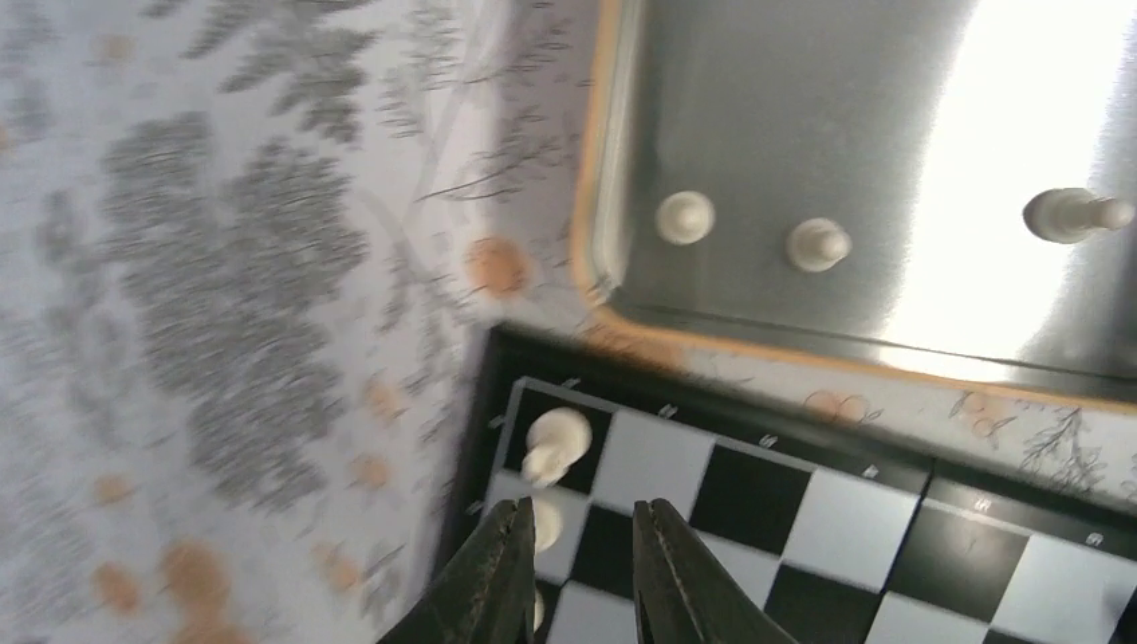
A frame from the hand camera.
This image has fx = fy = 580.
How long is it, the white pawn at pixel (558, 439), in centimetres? around 2.5 centimetres
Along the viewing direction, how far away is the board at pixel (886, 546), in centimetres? around 17.7 centimetres
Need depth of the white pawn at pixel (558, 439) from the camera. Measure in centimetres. around 17.9 centimetres
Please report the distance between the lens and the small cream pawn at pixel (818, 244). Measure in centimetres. around 17.6 centimetres
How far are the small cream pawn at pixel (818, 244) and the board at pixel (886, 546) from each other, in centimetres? around 9.5 centimetres
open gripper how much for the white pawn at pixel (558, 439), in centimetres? around 1.8 centimetres
